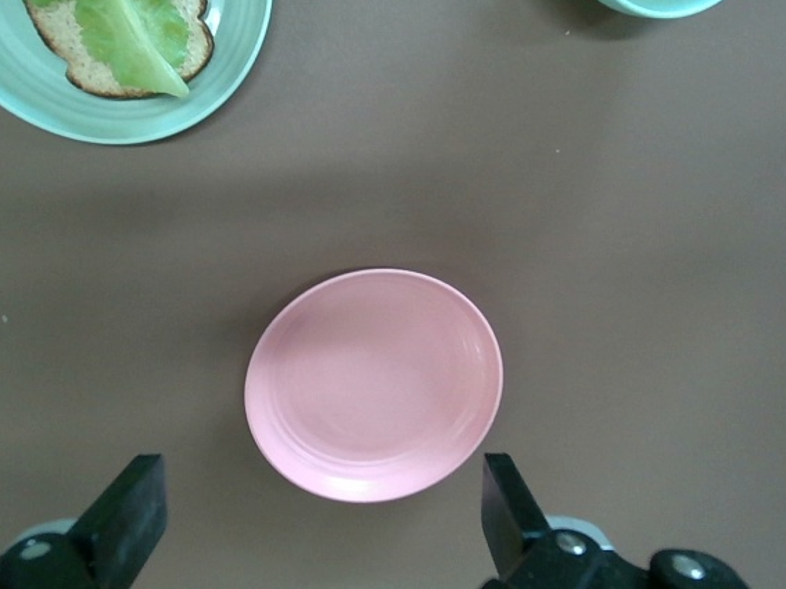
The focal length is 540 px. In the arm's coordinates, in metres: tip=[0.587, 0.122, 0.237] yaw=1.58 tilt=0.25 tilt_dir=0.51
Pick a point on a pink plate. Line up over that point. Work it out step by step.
Pink plate: pixel (374, 387)
Where the gripper would land: (303, 247)
Error right in the picture ≈ 0.051 m
Error up in the picture ≈ -0.118 m
Picture right, in the arm's axes = (cos(yaw), sin(yaw)) = (cos(1.58), sin(1.58)) = (-0.009, 1.000)
Picture up, in the arm's axes = (-sin(yaw), cos(yaw)) = (-1.000, -0.009)
Move = error right · picture right + error up · picture up = 0.051 · (-0.009, 1.000) + (-0.118) · (-1.000, -0.009) = (0.118, 0.052) m
Goal = tip + move = (0.587, 0.122) + (0.118, 0.052) = (0.705, 0.174) m
Length of the move = √(0.118² + 0.052²) = 0.129 m
Lined up already (within 0.02 m)? 0.129 ≥ 0.02, so no
